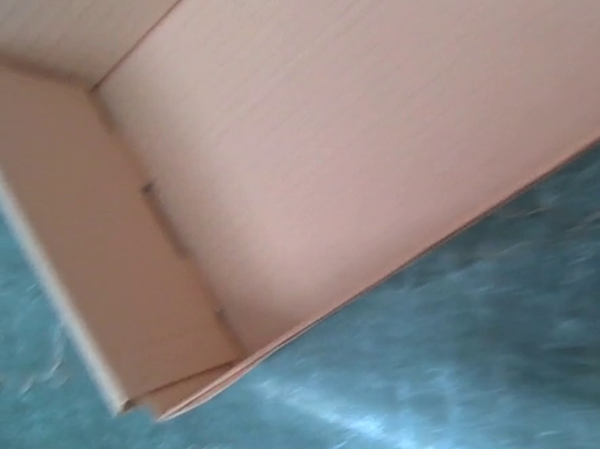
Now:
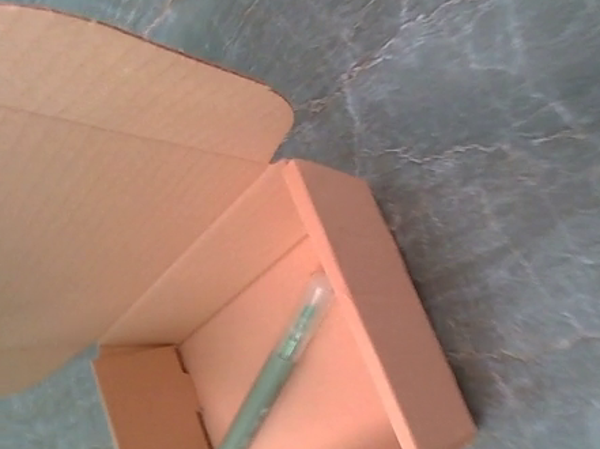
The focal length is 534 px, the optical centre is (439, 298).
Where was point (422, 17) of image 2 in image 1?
out of view
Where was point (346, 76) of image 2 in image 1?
out of view
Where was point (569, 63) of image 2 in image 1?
out of view
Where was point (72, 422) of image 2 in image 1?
out of view
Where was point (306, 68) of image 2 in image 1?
out of view
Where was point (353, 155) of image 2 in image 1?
out of view
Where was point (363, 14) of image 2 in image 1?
out of view
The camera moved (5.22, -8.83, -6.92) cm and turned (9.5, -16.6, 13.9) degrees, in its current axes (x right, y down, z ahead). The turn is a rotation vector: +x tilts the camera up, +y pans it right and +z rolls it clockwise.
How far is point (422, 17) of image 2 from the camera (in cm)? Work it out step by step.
Same point in image 1: out of view, so can't triangulate
Estimated depth ~ 18.6 cm
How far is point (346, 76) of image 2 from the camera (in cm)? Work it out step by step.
Same point in image 1: out of view, so can't triangulate
Estimated depth ~ 20.6 cm
